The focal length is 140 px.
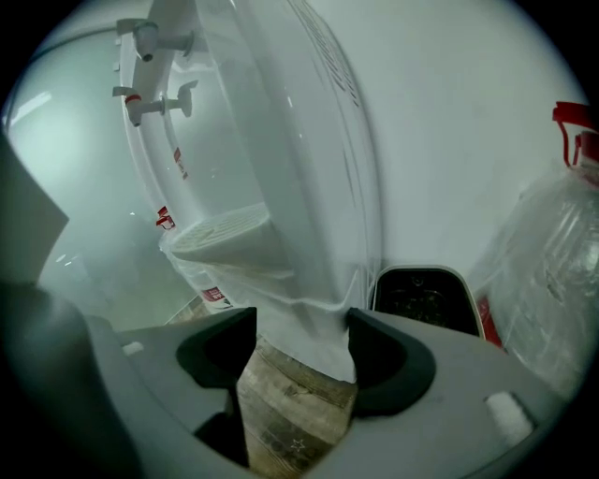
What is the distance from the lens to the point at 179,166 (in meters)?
0.16

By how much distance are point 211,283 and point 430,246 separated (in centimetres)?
61.8

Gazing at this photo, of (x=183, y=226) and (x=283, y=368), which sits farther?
(x=283, y=368)

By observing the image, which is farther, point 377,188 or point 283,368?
point 283,368

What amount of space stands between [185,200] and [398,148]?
1.260ft

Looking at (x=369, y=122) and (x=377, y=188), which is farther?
(x=377, y=188)

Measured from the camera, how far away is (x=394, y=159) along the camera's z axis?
8.70 inches

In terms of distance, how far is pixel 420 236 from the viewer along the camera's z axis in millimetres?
263

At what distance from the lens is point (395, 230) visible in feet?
0.96

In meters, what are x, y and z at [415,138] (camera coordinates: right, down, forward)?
(0.206, -0.177, 0.181)

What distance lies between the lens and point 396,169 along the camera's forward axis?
0.751 ft

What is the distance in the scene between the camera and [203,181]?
5.43 inches

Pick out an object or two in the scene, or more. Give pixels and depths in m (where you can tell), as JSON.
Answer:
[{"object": "wooden floor", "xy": [291, 413]}, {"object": "water dispenser", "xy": [282, 141]}, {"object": "black tub", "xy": [421, 295], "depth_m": 0.264}, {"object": "drip tray", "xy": [220, 237]}, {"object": "clear water bottle", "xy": [547, 272]}]

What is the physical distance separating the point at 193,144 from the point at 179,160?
62 mm

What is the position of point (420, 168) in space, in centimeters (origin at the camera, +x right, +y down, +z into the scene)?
(22.6, -12.9, 20.2)

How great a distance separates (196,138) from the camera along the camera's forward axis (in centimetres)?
11.0

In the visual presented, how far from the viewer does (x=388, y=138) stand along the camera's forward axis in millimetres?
206

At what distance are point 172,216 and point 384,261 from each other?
0.50 m
